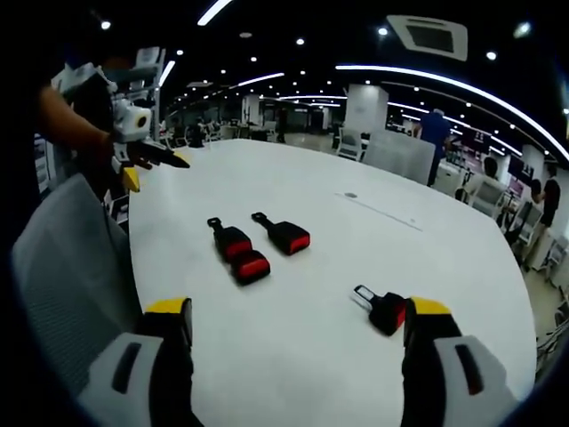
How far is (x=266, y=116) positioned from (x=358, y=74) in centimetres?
347.9

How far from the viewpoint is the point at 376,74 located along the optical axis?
12.225 feet

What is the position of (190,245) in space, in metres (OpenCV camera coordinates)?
(-0.184, 0.050, 0.308)

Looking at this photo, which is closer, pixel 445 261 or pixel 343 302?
pixel 343 302

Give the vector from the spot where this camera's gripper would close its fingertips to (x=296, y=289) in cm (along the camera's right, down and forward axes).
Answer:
(0.4, 3.8, 12.6)

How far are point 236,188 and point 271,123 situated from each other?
610.2 cm

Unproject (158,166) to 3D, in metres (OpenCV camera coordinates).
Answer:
(-0.716, -0.281, 0.807)

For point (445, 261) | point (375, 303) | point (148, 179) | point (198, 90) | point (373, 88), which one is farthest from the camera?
point (198, 90)

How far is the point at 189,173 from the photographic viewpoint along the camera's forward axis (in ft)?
2.253

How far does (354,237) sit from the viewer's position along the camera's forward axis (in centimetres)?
37.6

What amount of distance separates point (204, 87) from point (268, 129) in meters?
3.005

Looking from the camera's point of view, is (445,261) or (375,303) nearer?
(375,303)

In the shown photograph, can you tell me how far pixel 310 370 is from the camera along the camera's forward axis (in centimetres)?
14.9

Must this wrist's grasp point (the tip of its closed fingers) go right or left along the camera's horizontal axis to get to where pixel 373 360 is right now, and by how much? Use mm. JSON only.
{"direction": "right", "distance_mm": 90}

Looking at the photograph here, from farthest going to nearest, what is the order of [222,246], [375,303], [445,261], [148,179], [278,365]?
[148,179] → [445,261] → [222,246] → [375,303] → [278,365]

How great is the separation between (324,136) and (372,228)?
5.899 metres

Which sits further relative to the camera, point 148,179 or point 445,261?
point 148,179

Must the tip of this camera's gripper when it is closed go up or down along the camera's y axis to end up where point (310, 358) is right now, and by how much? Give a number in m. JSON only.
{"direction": "down", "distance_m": 0.089}

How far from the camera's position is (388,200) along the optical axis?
581 mm

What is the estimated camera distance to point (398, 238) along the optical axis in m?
0.378

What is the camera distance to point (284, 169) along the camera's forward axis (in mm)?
782

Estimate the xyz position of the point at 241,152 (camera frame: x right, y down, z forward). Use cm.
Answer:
(-31.1, -41.4, 110.1)

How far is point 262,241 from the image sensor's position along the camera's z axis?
1.125 feet

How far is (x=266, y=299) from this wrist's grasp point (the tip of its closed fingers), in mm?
121

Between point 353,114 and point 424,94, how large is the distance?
8.291 ft

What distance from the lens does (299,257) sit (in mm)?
311

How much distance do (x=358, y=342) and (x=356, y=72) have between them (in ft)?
19.963
